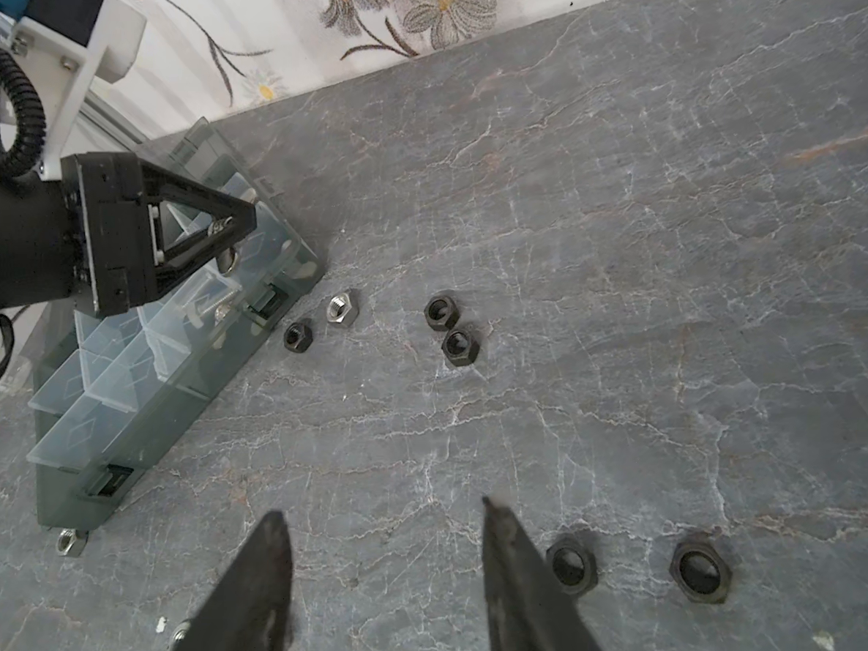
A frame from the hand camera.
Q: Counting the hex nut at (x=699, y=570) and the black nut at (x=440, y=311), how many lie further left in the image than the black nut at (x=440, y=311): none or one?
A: none
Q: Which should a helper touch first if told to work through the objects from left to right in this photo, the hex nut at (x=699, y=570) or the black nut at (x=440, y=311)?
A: the black nut
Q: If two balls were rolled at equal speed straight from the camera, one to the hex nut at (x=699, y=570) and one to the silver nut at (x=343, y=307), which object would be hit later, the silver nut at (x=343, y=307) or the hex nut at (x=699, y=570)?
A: the silver nut
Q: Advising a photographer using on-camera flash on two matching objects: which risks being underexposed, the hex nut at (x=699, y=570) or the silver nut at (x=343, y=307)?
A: the silver nut
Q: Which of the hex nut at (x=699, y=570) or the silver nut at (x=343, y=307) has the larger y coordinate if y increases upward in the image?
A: the silver nut
